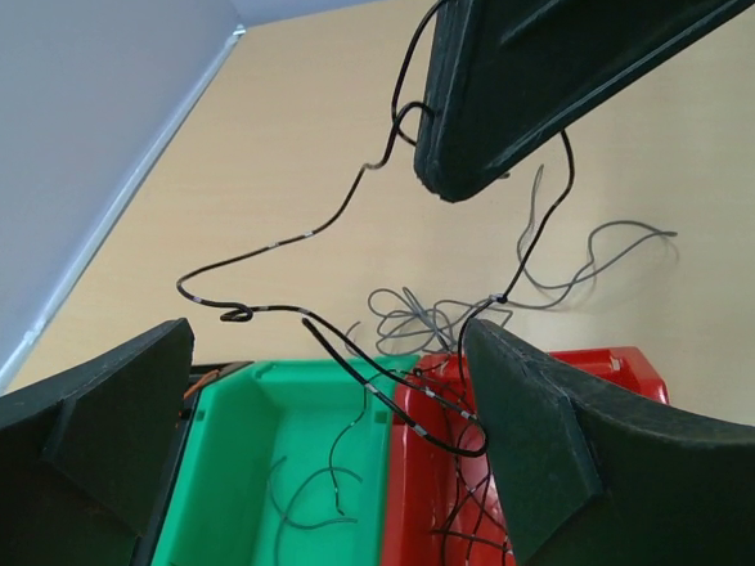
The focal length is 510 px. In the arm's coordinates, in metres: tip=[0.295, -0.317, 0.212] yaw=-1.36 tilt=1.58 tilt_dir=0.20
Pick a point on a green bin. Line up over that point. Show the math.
Green bin: pixel (305, 472)
Where the gripper would land: (467, 495)
Gap right in the picture ≈ -0.102 m
Gap up in the picture ≈ 0.026 m
Picture right, in the arm's axes = (cos(yaw), sin(yaw)) = (cos(-1.36), sin(-1.36)) = (0.209, -0.978)
Picture up, in the arm's axes = (-sin(yaw), cos(yaw)) = (0.978, 0.209)
Move = gap right · picture right + gap up · picture up = -0.102 · (0.209, -0.978) + 0.026 · (0.978, 0.209) = (0.004, 0.105) m
New position = tip + move = (0.295, -0.317) + (0.004, 0.105) = (0.299, -0.212) m
Length of the move = √(0.004² + 0.105²) = 0.105 m
Lined up before the move (within 0.02 m)? 0.105 ≥ 0.02, so no
